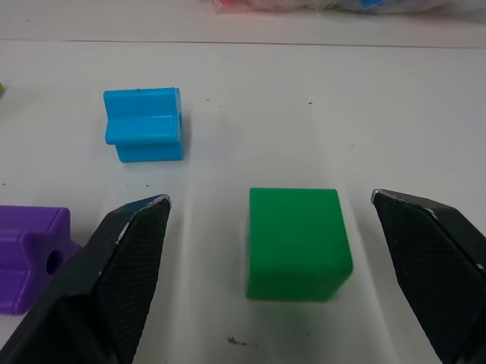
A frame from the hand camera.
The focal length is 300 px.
- How far from the camera would you say the dark green block at pixel (298, 242) is (mm)?
- About 85 millimetres
- Would the point at (160, 155) be more than 300 millimetres from the camera in this shot?
- Nope
- Is the point at (227, 320) in front of the point at (127, 137), as seen from the camera?
- Yep
- Determine whether the point at (419, 312) is positioned farther from the camera than the point at (212, 12).
- Nope
- Estimate the true distance between the dark green block at pixel (298, 242) and the point at (419, 312). (Unit: mm)
- About 35 millimetres
